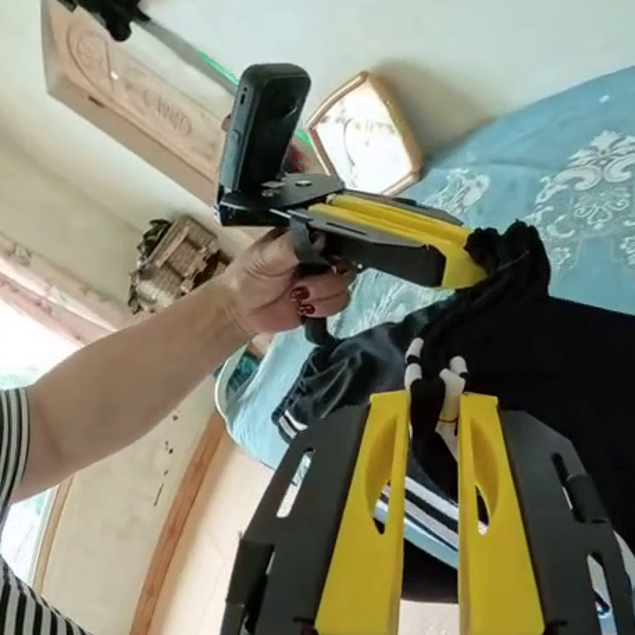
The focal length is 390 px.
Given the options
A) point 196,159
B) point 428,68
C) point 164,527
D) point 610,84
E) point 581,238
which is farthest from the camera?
point 164,527

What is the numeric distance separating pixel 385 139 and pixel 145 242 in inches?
99.71

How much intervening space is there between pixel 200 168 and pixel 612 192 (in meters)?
2.937

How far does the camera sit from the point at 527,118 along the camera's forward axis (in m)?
1.091

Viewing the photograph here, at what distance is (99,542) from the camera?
3702 mm

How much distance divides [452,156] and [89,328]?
3.924 metres

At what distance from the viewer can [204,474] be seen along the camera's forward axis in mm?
4192

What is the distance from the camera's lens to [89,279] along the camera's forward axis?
4.004 metres

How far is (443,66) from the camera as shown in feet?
4.024

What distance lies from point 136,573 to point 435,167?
489.3 centimetres

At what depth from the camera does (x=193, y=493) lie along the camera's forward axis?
13.514 ft

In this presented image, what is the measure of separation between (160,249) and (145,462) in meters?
2.335

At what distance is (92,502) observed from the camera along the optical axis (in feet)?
12.385

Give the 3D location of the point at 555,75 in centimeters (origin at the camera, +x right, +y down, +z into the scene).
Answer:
(67.9, -83.3, 100.4)

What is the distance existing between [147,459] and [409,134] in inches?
163.02

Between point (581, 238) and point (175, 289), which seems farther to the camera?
point (175, 289)

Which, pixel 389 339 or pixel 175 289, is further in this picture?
pixel 175 289

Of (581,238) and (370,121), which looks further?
(370,121)

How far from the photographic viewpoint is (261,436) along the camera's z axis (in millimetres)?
1252

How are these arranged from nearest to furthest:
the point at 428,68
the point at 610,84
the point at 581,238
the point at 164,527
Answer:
the point at 581,238
the point at 610,84
the point at 428,68
the point at 164,527

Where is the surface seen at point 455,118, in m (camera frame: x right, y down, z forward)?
(0.477, -0.795, 1.391)

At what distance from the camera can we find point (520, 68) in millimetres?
1065

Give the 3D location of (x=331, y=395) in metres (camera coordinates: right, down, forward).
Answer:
(0.030, 0.183, 0.927)
